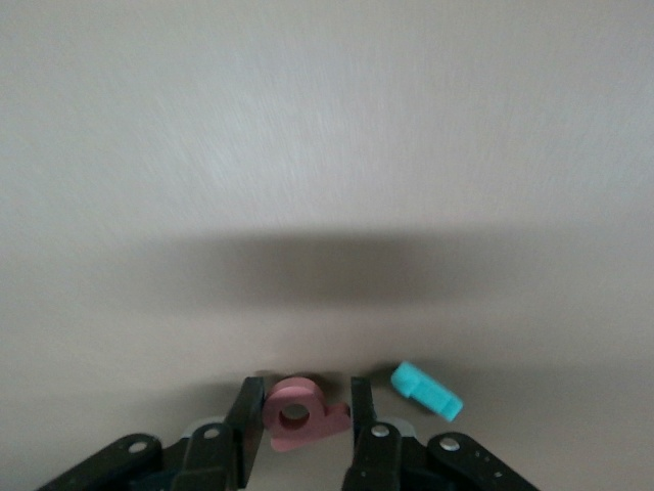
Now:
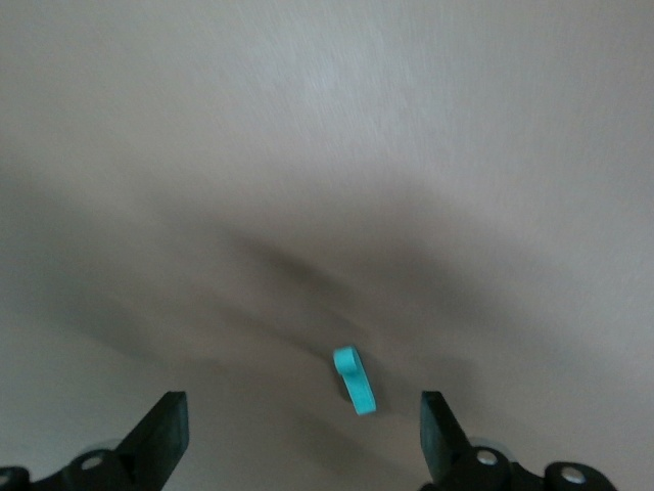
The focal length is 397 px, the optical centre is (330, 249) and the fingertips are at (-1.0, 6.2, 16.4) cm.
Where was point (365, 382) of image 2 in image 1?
[438, 388]
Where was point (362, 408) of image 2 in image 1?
[450, 414]
